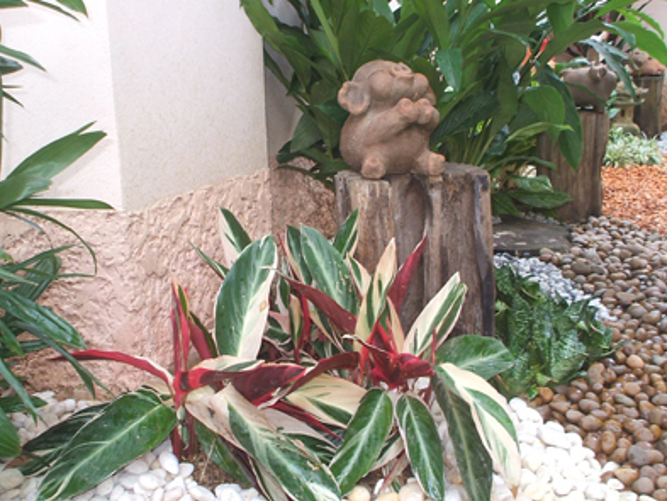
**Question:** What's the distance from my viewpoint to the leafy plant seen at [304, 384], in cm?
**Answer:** 164.2 cm

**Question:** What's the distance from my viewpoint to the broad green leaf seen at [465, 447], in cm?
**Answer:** 157.8 cm

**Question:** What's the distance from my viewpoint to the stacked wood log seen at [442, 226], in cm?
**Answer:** 193.2 cm

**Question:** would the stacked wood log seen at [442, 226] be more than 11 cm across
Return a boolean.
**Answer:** true

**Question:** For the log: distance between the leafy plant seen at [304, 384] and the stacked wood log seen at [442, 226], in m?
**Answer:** 0.446 m

